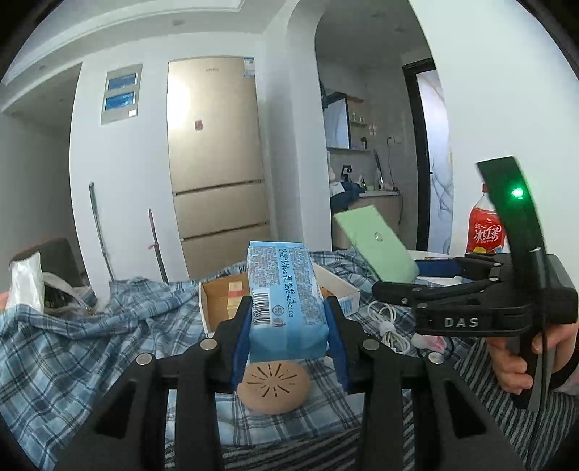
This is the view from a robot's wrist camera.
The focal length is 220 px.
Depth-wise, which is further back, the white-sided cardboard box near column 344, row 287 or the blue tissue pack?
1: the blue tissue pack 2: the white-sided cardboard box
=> 2
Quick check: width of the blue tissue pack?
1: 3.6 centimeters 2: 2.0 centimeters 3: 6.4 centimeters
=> 1
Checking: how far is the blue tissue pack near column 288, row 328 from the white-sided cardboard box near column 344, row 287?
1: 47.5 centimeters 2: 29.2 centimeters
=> 2
